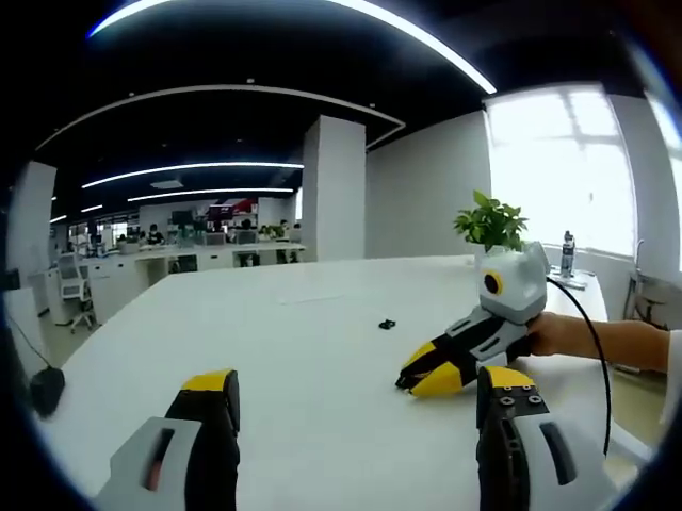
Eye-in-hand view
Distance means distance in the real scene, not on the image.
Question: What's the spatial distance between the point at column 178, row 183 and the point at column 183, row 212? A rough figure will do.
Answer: 0.9 m

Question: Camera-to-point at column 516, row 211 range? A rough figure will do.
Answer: 0.8 m

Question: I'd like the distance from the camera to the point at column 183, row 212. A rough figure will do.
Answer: 4.3 m

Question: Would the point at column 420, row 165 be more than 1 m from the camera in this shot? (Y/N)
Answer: Y

